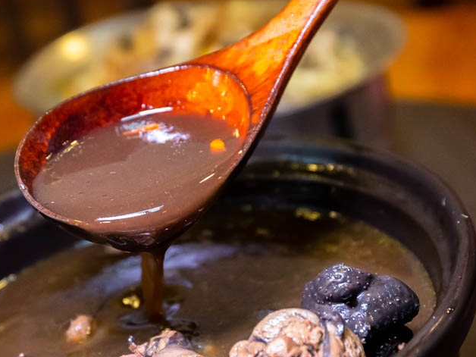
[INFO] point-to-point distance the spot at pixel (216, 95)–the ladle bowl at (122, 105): 3.6 centimetres
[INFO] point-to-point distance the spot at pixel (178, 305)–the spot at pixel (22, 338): 5.8 centimetres
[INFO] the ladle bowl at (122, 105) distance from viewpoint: 43.0 centimetres
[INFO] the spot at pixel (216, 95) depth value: 42.2 centimetres
